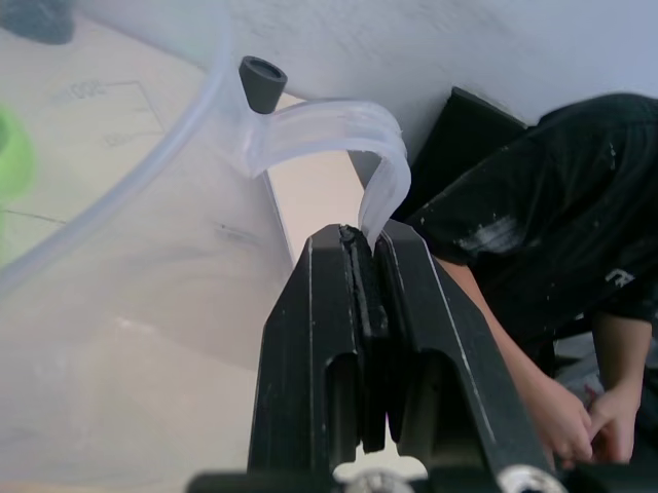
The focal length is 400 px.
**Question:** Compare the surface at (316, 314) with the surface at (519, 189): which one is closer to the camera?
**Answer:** The surface at (316, 314)

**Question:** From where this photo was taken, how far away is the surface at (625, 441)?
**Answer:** Around 57.6 cm

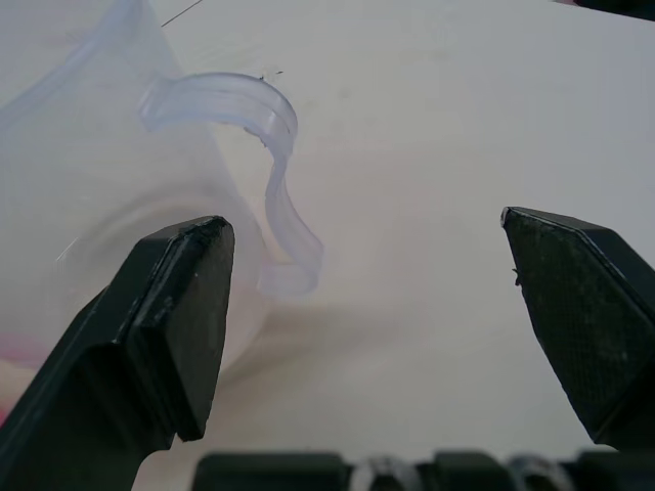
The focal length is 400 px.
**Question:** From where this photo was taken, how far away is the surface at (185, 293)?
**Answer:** Around 6.3 cm

